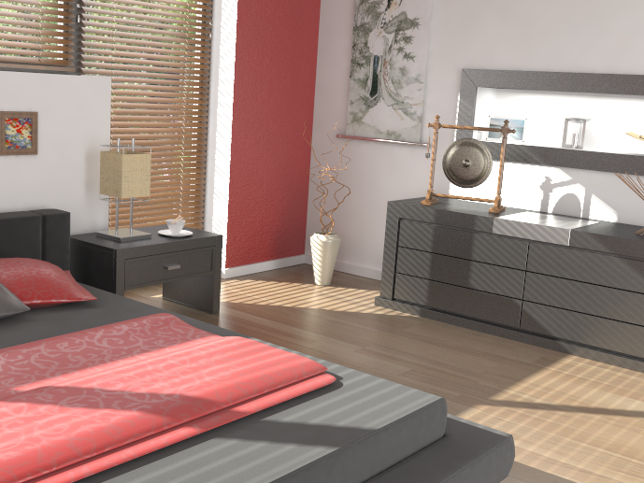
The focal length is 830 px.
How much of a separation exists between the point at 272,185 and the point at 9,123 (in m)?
2.03

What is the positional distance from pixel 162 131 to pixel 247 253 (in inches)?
39.2

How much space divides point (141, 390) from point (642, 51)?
10.7ft

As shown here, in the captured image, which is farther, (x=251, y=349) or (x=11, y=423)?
(x=251, y=349)

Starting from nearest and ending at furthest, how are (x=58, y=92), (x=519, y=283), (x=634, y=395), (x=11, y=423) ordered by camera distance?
(x=11, y=423)
(x=634, y=395)
(x=58, y=92)
(x=519, y=283)

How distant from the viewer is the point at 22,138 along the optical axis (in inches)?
149

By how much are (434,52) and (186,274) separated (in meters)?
2.08

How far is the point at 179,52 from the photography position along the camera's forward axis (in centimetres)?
484

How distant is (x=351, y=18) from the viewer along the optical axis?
5372 millimetres

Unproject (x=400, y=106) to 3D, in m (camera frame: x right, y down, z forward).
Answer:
(0.49, -0.84, 5.20)

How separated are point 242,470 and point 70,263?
2350mm

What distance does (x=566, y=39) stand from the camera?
14.9 feet

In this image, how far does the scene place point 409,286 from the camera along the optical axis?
15.3 feet

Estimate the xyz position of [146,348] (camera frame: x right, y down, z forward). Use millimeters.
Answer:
(-573, 350, 2679)

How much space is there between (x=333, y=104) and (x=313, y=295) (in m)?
1.39

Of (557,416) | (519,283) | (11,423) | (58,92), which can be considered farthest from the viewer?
(519,283)

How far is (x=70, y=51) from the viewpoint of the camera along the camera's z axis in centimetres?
422

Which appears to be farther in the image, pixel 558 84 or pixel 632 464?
pixel 558 84

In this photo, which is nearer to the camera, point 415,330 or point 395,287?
point 415,330

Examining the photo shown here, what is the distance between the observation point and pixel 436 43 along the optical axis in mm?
5022

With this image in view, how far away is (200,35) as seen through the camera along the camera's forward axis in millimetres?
4948

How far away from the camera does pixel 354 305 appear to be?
476 cm

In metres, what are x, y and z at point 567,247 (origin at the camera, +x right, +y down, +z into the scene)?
(1.20, 0.03, 4.10)
